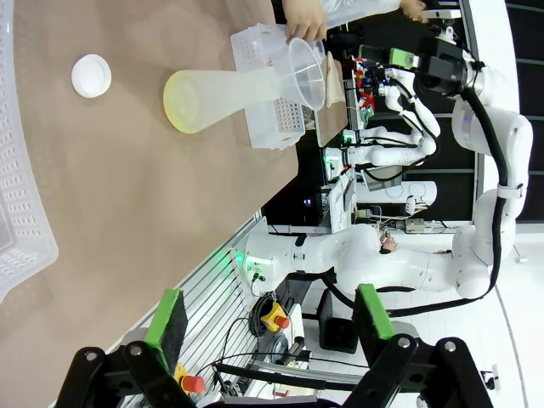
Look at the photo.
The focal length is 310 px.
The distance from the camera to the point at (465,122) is 484 mm.
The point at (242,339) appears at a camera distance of 906 mm.
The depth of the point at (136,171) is 382 mm.
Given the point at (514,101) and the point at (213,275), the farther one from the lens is the point at (514,101).
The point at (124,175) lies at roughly 363 mm from the camera.
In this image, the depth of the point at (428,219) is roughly 4967 mm.
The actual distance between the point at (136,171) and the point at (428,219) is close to 5469 mm.
